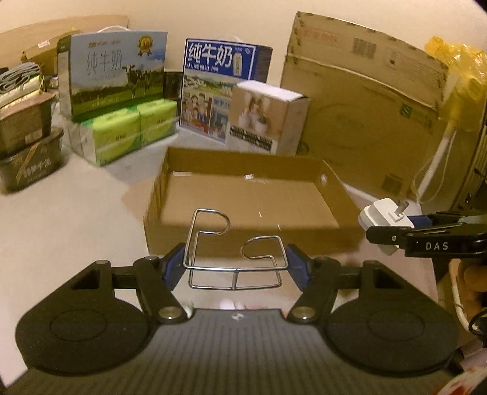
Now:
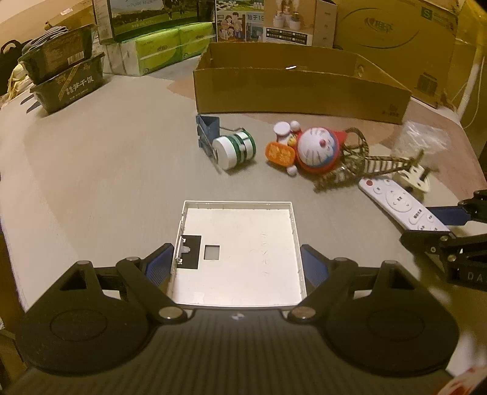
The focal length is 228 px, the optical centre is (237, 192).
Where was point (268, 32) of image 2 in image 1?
[232, 130]
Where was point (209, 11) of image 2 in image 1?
[176, 85]
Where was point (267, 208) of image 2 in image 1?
hidden
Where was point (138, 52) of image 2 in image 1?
[96, 140]
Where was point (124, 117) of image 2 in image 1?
[78, 240]
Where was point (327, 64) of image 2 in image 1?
[288, 172]
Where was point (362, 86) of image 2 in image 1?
[318, 233]
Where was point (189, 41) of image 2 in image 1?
[150, 126]
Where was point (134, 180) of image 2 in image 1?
hidden
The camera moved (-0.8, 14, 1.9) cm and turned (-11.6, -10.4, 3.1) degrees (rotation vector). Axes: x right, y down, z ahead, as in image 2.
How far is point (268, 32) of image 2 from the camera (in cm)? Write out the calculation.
In image 1: (232, 130)
Lens distortion: too large to triangulate
Depth ≈ 43.7 cm
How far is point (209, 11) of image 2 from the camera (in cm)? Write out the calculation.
In image 1: (176, 85)
Lens distortion: too large to triangulate
Depth ≈ 54.7 cm
